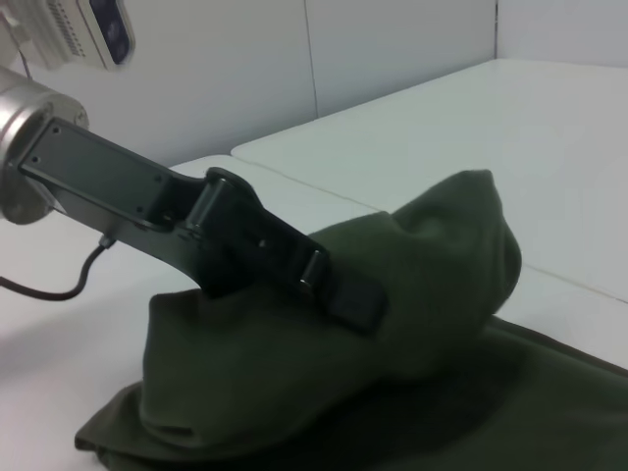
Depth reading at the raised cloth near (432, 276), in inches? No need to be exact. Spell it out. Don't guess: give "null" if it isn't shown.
Twelve inches
